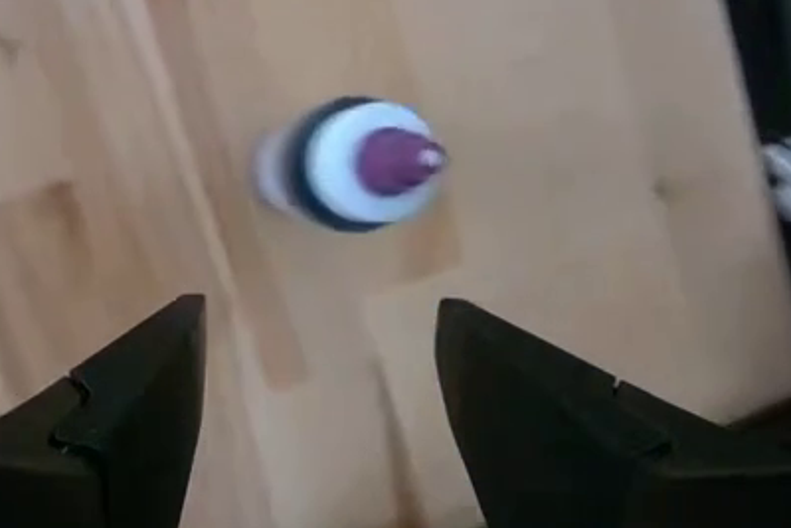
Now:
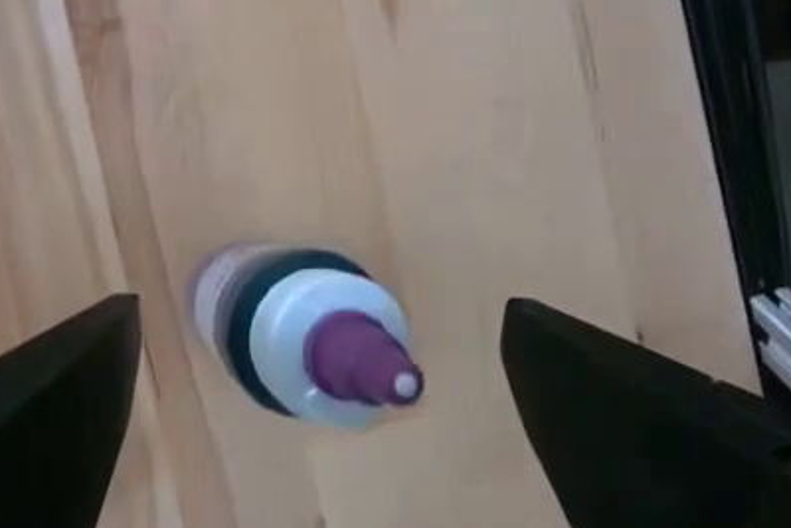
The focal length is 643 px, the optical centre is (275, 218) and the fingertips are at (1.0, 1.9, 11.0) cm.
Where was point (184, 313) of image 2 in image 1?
[245, 184]
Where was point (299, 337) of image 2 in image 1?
[345, 154]
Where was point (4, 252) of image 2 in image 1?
[93, 143]
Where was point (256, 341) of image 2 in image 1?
[310, 170]
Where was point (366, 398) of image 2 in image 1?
[405, 182]
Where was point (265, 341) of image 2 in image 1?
[318, 167]
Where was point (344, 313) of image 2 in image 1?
[379, 131]
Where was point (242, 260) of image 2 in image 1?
[292, 124]
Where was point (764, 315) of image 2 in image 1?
[778, 162]
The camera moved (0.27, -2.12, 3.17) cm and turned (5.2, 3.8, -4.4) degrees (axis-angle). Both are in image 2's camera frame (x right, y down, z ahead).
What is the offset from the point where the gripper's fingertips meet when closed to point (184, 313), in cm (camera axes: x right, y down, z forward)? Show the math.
Match in image 1: (245, 184)
Lens distortion: small
Corrected for the turn = (245, 184) rotated by (-5.2, -3.8, 4.4) degrees = (203, 238)
Disparity in y = 238 - 313 = -75 px
Pixels from centre = 238 - 218 = 20 px
Depth = (focal length * move down - pixels from centre * move ahead) / disparity = (643 * (-2.12) - 20 * 3.17) / (-75) = (-1363.16 - 63.4) / (-75) = -1426.56 / (-75) = 19.0 cm
Right of the camera = (x - centre x) * depth / focal length = (184 - 275) * 19.0 / 643 = -2.7 cm
Down from the camera = (y - centre y) * depth / focal length = (313 - 218) * 19.0 / 643 = 2.8 cm
Offset = (right, down, depth) - fingertips = (-2.7, 2.8, 19.0) - (1.0, 1.9, 11.0) = (-3.7, 0.9, 8.0) cm
Is that point where the fingertips would close? no
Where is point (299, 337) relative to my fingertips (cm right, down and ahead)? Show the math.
Match in image 1: (345, 154)
Lens distortion: small
Corrected for the turn = (345, 154) rotated by (-5.2, -3.8, 4.4) degrees = (304, 217)
Disparity in y = 217 - 337 = -120 px
Pixels from centre = 217 - 218 = -1 px
Depth = (focal length * move down - pixels from centre * move ahead) / disparity = (643 * (-2.12) - (-1) * 3.17) / (-120) = (-1363.16 - (-3.17)) / (-120) = -1359.99 / (-120) = 11.3 cm
Right of the camera = (x - centre x) * depth / focal length = (299 - 275) * 11.3 / 643 = 0.4 cm
Down from the camera = (y - centre y) * depth / focal length = (337 - 218) * 11.3 / 643 = 2.1 cm
Offset = (right, down, depth) - fingertips = (0.4, 2.1, 11.3) - (1.0, 1.9, 11.0) = (-0.6, 0.2, 0.3) cm
Is that point where the fingertips would close? yes
